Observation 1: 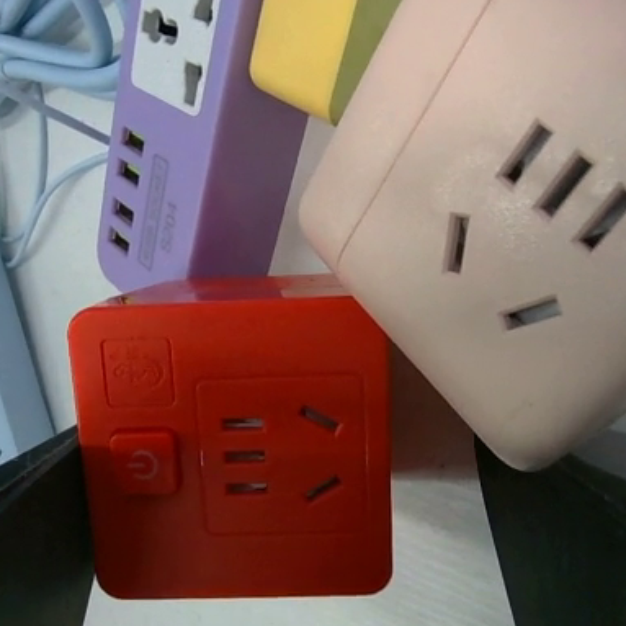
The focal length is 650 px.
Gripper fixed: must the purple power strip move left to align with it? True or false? False
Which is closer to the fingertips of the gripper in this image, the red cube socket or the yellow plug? The red cube socket
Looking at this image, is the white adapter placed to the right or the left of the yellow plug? Right
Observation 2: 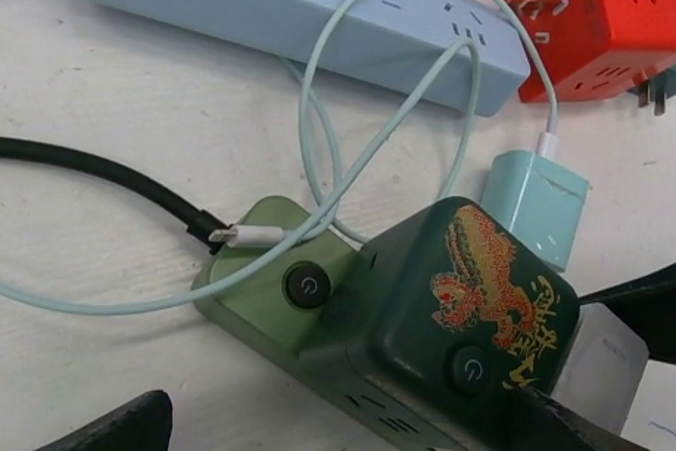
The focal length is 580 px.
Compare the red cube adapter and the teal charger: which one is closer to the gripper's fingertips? The teal charger
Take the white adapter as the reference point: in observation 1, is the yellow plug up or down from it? Up
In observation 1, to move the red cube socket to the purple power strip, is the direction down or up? Up
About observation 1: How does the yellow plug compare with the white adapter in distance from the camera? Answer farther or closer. Farther
